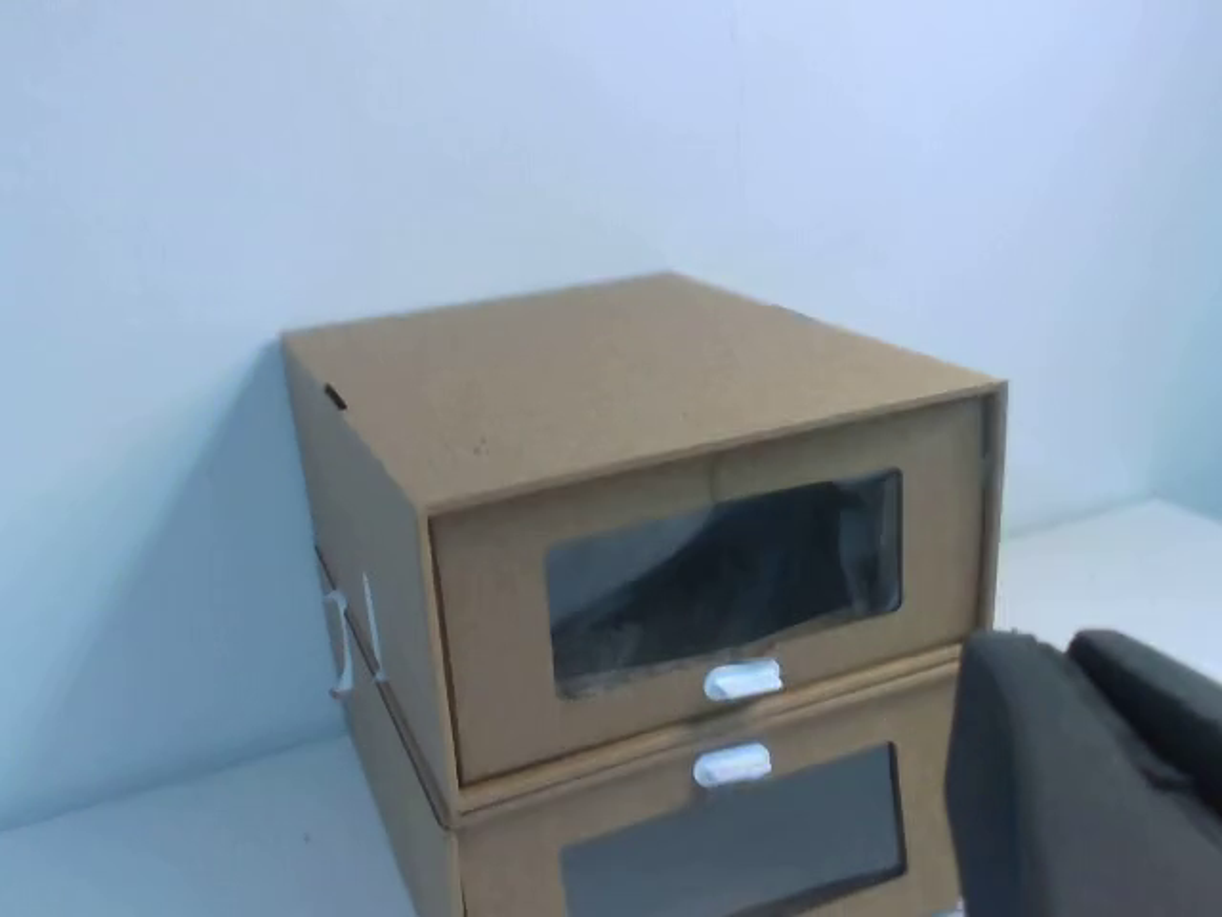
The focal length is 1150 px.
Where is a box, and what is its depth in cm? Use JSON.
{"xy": [617, 511], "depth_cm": 47.1}
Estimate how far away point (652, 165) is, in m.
0.78
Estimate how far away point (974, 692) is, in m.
0.11
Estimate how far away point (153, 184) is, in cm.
66.2
